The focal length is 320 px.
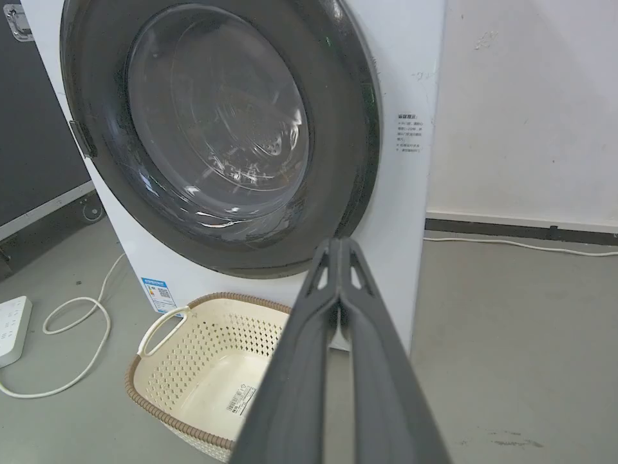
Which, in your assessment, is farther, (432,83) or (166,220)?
(166,220)

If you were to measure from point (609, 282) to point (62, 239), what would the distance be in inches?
71.51

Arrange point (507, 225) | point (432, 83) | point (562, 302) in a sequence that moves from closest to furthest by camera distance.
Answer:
point (432, 83), point (562, 302), point (507, 225)

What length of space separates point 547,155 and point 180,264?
95.9 cm

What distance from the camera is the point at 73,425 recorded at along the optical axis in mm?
609

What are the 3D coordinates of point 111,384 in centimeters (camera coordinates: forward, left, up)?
(67.9, 41.6, -32.0)

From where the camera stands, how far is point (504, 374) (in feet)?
1.937

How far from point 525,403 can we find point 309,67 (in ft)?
2.171

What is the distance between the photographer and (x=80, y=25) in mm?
432

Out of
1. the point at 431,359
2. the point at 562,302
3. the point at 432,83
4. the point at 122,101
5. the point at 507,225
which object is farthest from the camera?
the point at 507,225

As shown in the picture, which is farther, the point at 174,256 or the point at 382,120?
the point at 174,256

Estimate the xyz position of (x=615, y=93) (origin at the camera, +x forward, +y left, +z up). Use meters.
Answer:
(0.683, -0.745, 0.337)

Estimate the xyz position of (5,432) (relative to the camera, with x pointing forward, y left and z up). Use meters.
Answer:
(0.609, 0.588, -0.388)

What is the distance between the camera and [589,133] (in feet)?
2.428

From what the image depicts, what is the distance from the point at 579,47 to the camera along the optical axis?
2.180 feet

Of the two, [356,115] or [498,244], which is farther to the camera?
[498,244]

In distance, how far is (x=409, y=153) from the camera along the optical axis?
1.281 feet

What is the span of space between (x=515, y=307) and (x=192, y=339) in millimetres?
735

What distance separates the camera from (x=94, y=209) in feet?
4.400

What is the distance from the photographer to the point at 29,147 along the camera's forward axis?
1044mm

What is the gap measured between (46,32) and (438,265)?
0.958 m

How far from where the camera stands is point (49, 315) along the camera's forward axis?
0.890m

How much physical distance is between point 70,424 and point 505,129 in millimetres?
1191
